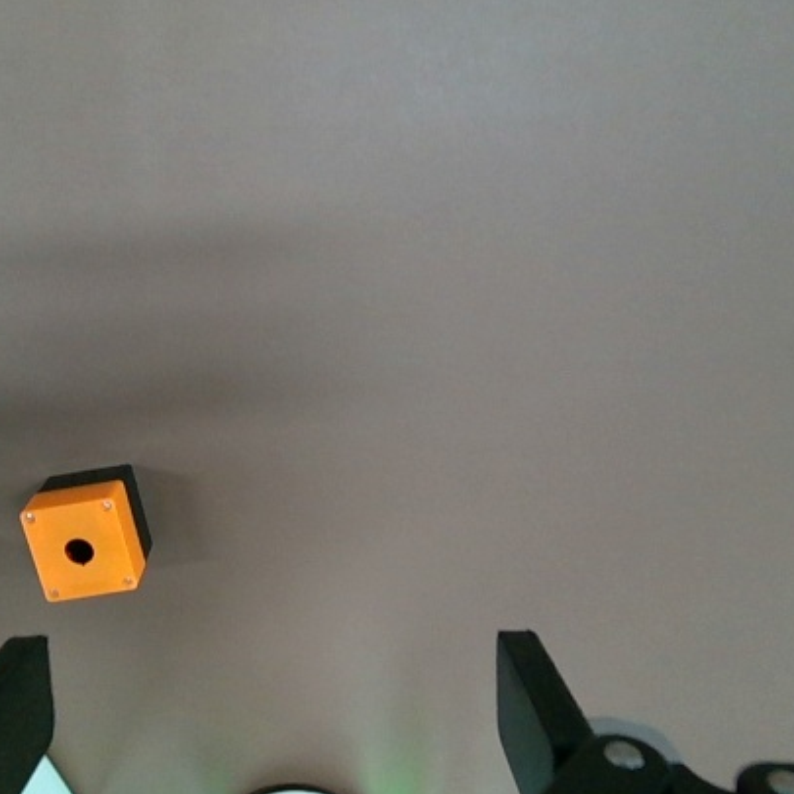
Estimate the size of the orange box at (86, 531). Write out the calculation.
Physical span ~ 9.5 cm
Opposite edges: (72, 474), (101, 592)
Apparent span = sqrt((101 - 72)**2 + (592 - 474)**2) = 122 px
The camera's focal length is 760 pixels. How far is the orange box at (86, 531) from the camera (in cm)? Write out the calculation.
Depth = focal length * physical span / apparent span = 760 * 9.5 / 122 = 59.2 cm
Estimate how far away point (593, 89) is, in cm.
53.3
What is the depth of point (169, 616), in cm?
65.5
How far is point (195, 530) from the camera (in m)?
0.631
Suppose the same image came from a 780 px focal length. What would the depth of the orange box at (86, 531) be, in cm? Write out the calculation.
Depth = focal length * physical span / apparent span = 780 * 9.5 / 122 = 60.7 cm
